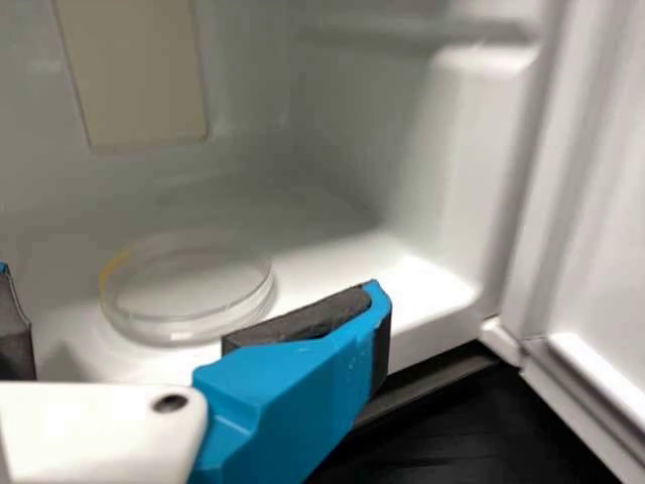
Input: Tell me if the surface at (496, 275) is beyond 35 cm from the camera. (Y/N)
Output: N
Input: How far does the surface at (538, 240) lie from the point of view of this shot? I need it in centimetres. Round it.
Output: 23 cm
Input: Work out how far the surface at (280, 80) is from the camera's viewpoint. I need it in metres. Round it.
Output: 0.45 m
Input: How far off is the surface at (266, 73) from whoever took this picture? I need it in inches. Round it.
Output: 17 in
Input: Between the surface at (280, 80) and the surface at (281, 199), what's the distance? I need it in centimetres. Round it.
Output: 12 cm
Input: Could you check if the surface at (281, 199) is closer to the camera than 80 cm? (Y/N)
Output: Y
